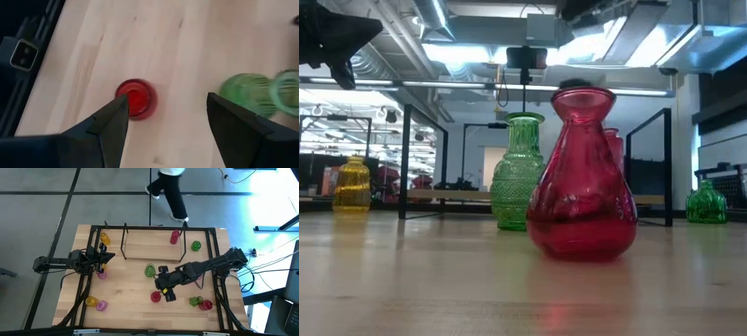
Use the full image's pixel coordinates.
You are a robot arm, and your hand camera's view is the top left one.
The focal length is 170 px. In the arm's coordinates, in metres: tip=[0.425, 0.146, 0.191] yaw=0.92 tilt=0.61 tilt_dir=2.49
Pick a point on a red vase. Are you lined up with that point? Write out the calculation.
Red vase: pixel (135, 99)
Where the gripper would land if lowered straight down: (157, 112)
Gap right in the picture ≈ -0.028 m
Gap up in the picture ≈ 0.012 m
Picture right, in the arm's axes = (cos(yaw), sin(yaw)) = (cos(0.92), sin(0.92)) = (0.606, 0.796)
Picture up, in the arm's axes = (-sin(yaw), cos(yaw)) = (-0.796, 0.606)
Move = gap right * picture right + gap up * picture up = -0.028 * (0.606, 0.796) + 0.012 * (-0.796, 0.606) = (-0.027, -0.015) m
New position = tip + move = (0.425, 0.146) + (-0.027, -0.015) = (0.398, 0.131) m
Length of the move = sqrt((-0.027)^2 + (-0.015)^2) = 0.031 m
Lined up (within 0.02 m)? 0.031 >= 0.02, so no
